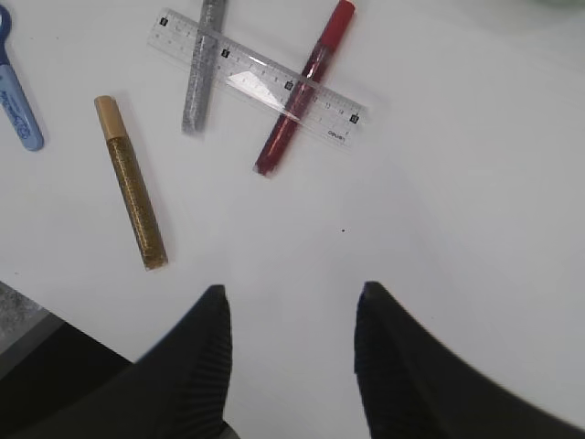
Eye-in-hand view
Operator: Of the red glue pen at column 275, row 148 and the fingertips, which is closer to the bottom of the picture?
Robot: the fingertips
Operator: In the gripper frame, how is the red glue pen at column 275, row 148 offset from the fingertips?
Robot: 0.6 cm left; 2.0 cm down; 19.6 cm forward
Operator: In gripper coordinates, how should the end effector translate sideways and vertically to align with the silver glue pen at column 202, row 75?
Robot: 5.7 cm left; 2.4 cm up
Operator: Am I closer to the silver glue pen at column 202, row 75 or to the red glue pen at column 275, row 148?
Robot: the red glue pen
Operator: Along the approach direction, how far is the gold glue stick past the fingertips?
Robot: 21.0 cm
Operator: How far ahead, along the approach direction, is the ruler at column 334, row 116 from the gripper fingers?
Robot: 19.7 cm
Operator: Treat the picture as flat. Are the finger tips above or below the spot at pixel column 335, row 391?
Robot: above
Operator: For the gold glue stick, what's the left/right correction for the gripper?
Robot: 11.5 cm left
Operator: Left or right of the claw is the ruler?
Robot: right
